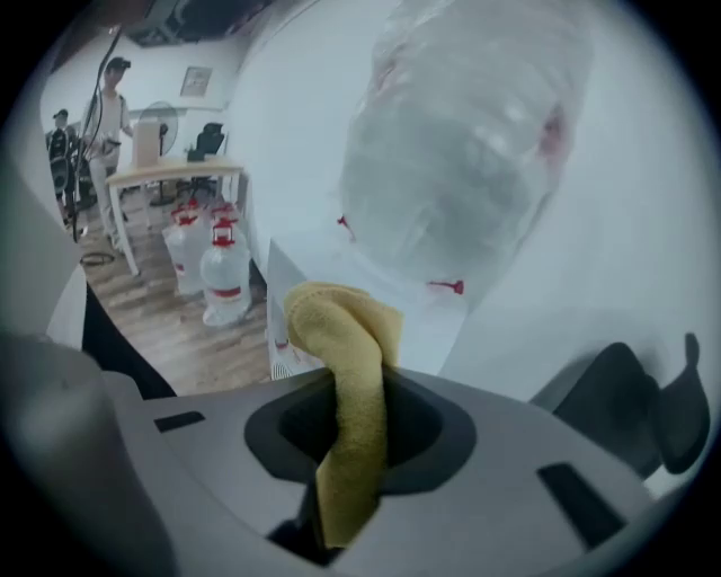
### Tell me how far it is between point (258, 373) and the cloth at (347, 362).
About 0.959 m.

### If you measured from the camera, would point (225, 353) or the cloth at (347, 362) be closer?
That would be the cloth at (347, 362).

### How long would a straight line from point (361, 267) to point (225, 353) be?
Estimated: 0.991 m.

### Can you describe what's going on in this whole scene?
A gripper holds a yellow cloth in front of a large clear plastic-wrapped bottle beside a white wall. In the background, a person in a cap stands near a table with a fan and an office chair nearby, and more wrapped bottles sit on the wood-look floor.

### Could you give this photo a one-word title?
Wiping

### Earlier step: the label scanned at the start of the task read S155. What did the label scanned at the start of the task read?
The scanned label read S155.

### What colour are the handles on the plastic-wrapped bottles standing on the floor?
The handles are red.

